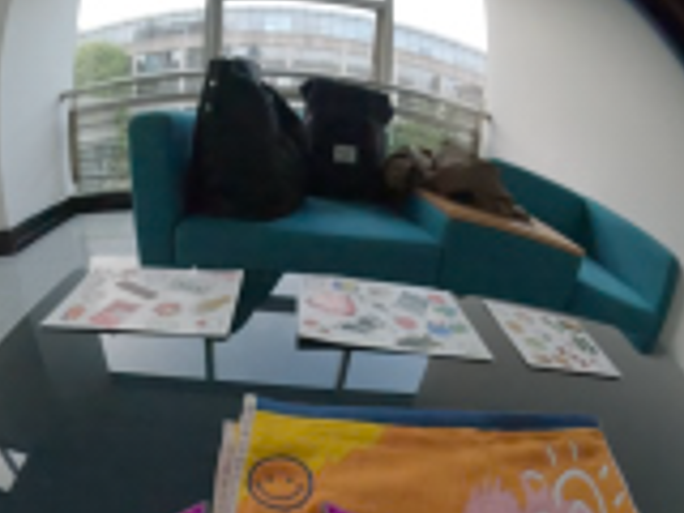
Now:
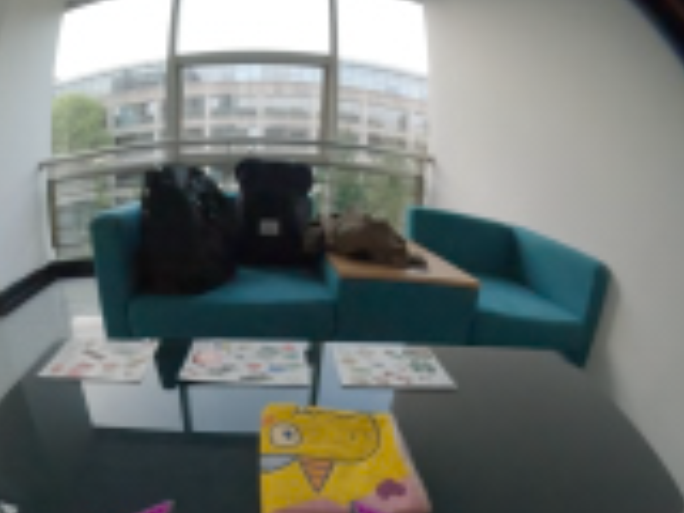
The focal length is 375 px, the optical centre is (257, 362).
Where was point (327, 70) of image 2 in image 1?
[380, 14]
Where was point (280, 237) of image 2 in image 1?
[357, 166]
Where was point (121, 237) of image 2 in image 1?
[170, 145]
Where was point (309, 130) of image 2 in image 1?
[362, 71]
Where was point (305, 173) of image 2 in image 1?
[383, 101]
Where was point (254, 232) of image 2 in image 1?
[326, 159]
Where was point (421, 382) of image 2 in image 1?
[594, 366]
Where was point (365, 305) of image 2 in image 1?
[474, 256]
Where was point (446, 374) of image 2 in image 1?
[606, 357]
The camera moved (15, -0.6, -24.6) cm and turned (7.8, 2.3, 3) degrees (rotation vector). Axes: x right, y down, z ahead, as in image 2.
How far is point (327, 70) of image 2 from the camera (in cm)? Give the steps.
In image 1: (380, 14)
Lens distortion: too large to triangulate
Estimated depth ≈ 224.8 cm
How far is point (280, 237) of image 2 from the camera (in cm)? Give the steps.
In image 1: (357, 166)
Lens distortion: too large to triangulate
Estimated depth ≈ 132.3 cm
